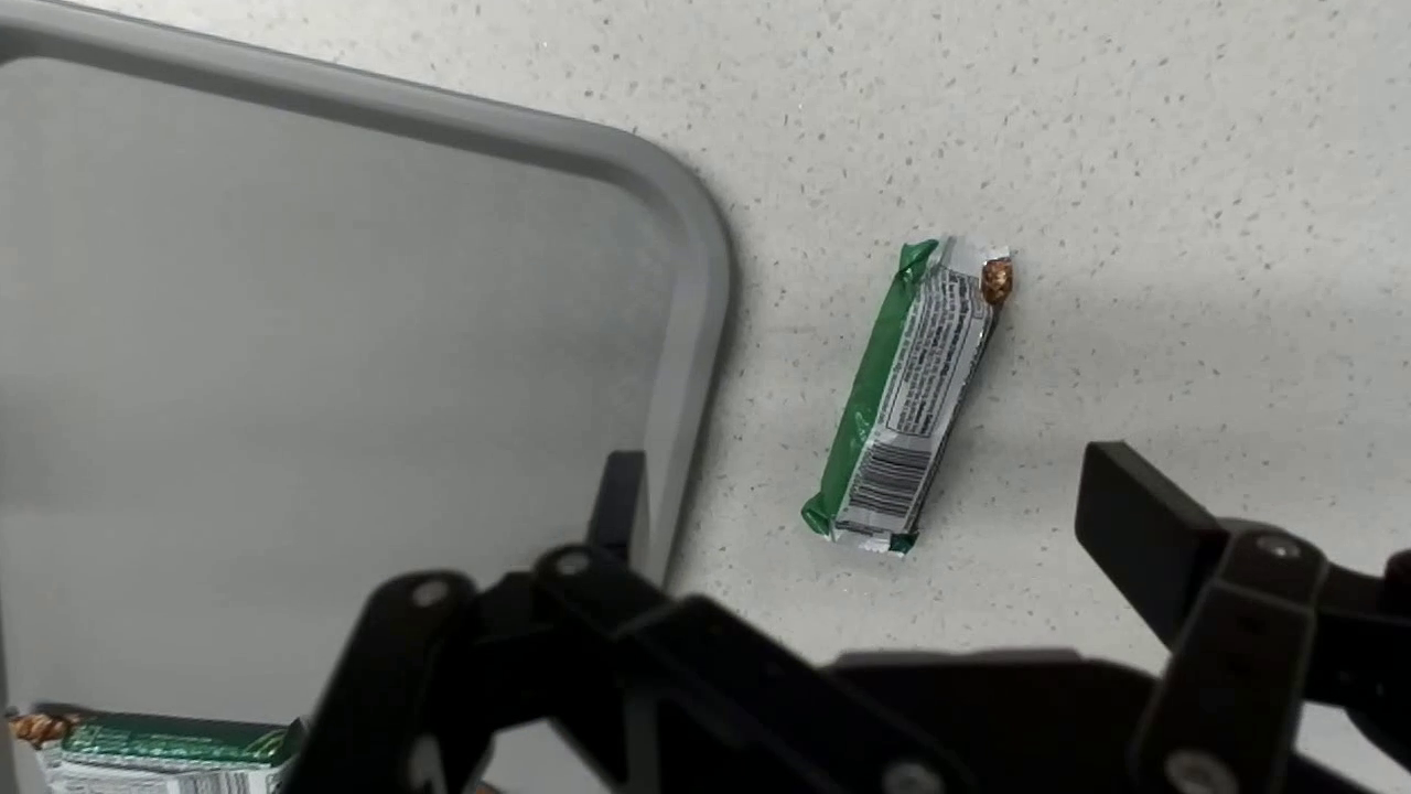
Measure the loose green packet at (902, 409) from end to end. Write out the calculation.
Actual size ≈ 13.2 cm
Endpoints: (852, 543), (966, 242)
Size in pixels = √((966 − 852)² + (543 − 242)²) = 322 px
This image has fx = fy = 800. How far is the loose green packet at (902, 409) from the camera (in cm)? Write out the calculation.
Distance = focal length × actual size ÷ size in pixels = 800 × 13.2 ÷ 322 = 32.8 cm
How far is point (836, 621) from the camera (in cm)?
37.2
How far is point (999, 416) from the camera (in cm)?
34.0
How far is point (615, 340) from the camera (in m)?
0.32
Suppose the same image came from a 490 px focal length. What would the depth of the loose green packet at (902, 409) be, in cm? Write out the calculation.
Distance = focal length × actual size ÷ size in pixels = 490 × 13.2 ÷ 322 = 20.1 cm
